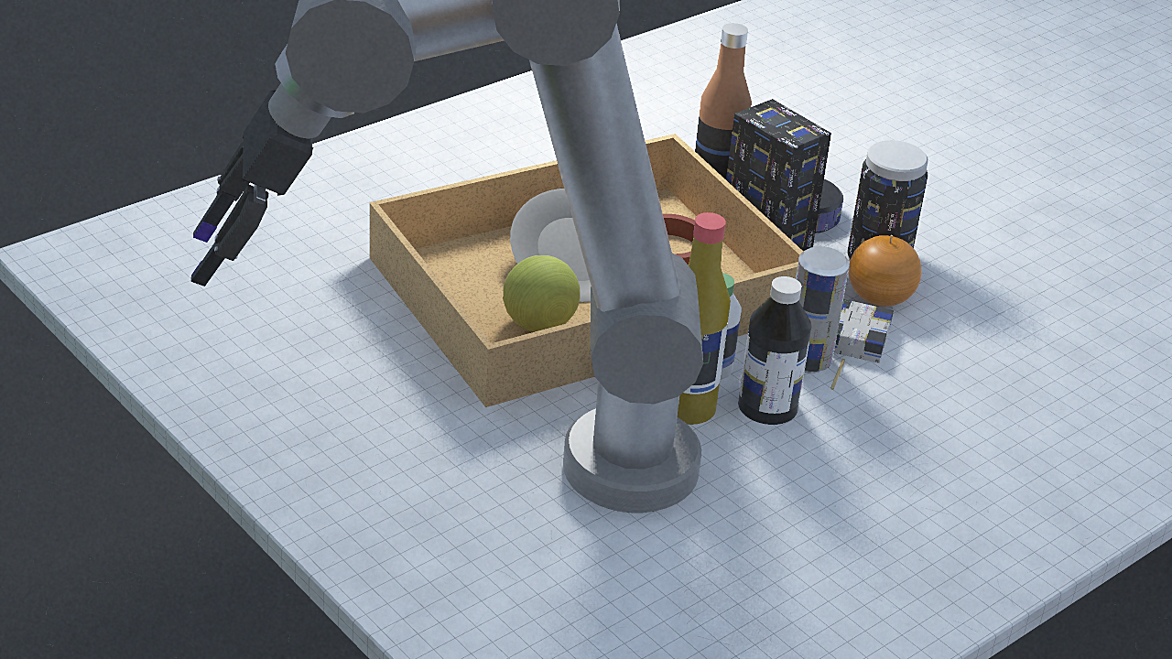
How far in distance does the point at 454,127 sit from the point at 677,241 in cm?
36.4

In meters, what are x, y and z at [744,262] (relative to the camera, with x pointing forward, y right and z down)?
(2.228, 0.184, -0.078)

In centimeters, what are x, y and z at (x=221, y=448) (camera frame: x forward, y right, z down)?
(190.5, -36.2, 11.8)

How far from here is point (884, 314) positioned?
212.4 cm

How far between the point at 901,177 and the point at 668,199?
0.310m

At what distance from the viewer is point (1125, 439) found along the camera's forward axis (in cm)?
201.1

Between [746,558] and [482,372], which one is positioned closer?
[746,558]

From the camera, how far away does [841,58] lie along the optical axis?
266.5 centimetres

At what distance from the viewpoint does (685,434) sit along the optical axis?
1.914m

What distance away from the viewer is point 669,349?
1760 mm

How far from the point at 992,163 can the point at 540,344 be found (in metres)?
0.779

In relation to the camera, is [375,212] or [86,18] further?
[86,18]

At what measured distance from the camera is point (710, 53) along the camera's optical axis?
8.694 feet

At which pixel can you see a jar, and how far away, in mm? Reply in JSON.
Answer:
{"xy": [889, 193], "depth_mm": 2161}

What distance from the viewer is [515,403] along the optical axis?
1993 millimetres

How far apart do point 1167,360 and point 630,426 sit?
2.215 feet

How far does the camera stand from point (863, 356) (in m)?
2.092

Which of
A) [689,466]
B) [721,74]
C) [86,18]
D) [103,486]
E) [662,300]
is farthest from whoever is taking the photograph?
[86,18]
